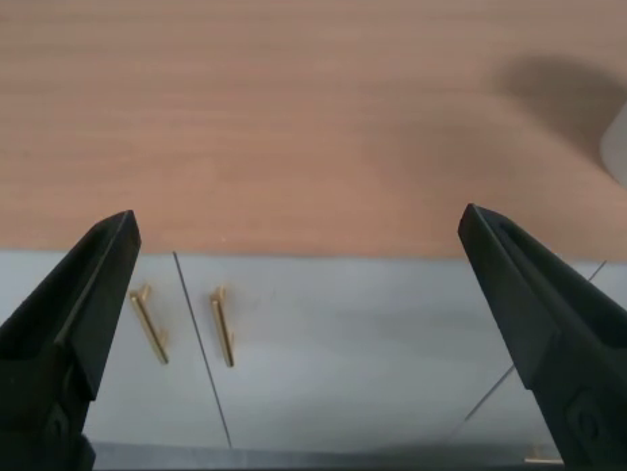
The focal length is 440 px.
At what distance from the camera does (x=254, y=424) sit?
858mm

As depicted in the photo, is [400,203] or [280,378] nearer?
[400,203]

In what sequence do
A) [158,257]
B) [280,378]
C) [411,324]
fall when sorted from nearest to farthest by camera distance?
[158,257], [411,324], [280,378]

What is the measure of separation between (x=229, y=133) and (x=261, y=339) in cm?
25.3

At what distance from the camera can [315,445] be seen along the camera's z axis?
99.9 centimetres

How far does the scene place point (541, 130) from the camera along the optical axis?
517mm

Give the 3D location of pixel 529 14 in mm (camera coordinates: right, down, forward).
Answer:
(354, -365, 758)

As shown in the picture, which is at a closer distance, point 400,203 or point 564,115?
point 400,203

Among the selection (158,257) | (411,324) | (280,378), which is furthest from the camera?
(280,378)

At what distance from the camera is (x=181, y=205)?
39.0 cm

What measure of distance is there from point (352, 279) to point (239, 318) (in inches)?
5.80

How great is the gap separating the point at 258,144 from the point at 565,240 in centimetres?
29.8

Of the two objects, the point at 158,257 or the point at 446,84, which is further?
the point at 446,84

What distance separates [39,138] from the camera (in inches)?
17.54

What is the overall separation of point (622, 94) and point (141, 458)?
1.15m

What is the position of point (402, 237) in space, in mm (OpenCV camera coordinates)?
(75, 2, 385)

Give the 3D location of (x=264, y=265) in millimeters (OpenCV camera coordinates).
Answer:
(-47, 29, 414)

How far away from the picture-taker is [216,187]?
40.9 centimetres

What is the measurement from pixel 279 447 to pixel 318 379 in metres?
0.47

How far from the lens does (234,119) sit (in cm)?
48.8

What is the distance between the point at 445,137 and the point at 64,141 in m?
0.41

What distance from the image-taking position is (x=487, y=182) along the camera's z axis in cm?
44.5

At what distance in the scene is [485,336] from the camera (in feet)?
1.80
